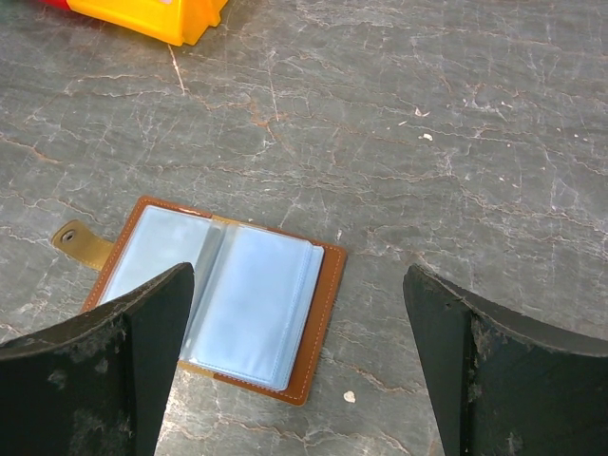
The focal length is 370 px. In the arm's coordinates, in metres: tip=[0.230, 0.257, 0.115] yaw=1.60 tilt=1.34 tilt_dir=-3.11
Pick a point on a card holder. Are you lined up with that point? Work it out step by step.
Card holder: at (328, 285)
Going straight down, the gripper lands at: (305, 323)
Gap right in the picture ≈ 0.016 m
Gap up in the picture ≈ 0.025 m
Picture right, in the arm's axes = (cos(yaw), sin(yaw)) = (cos(1.60), sin(1.60)) = (-0.029, 1.000)
Picture up, in the arm's axes = (-sin(yaw), cos(yaw)) = (-1.000, -0.029)
Move = gap right × picture right + gap up × picture up = 0.016 × (-0.029, 1.000) + 0.025 × (-1.000, -0.029) = (-0.025, 0.015) m
New position = tip + move = (0.230, 0.257) + (-0.025, 0.015) = (0.205, 0.272) m
Length of the move = √((-0.025)² + 0.015²) = 0.029 m
Lined up (within 0.02 m)? 0.029 ≥ 0.02, so no
